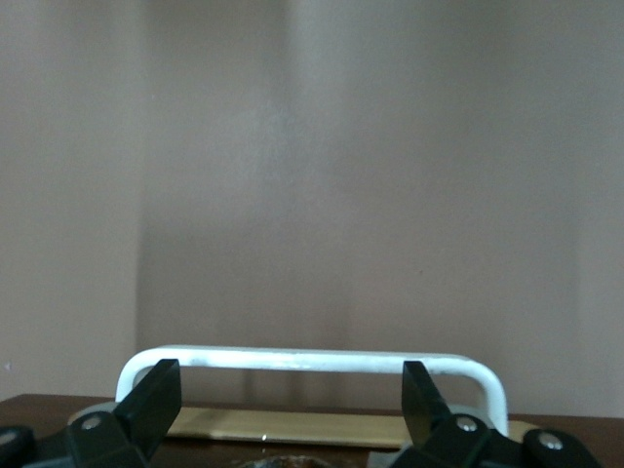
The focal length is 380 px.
Operator: What translation, sideways and vertical only, points the jaws at the white handle? No need to be exact.
Robot: Left 5 cm; up 1 cm.
